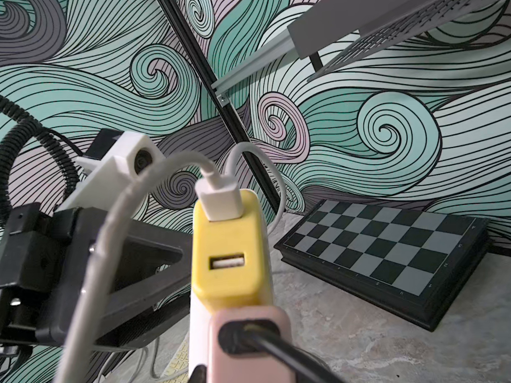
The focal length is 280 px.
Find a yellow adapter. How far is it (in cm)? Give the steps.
Pixel: (231, 277)
Opposite edges: (192, 255), (267, 247)
Apparent size = √((267 − 192)² + (255 − 247)²) = 75 px
Real size ≈ 2.6 cm
Depth = focal length × real size ÷ apparent size = 280 × 2.6 ÷ 75 = 9.7 cm
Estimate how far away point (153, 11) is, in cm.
67.7
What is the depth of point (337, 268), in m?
0.50
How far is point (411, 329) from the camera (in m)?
0.39
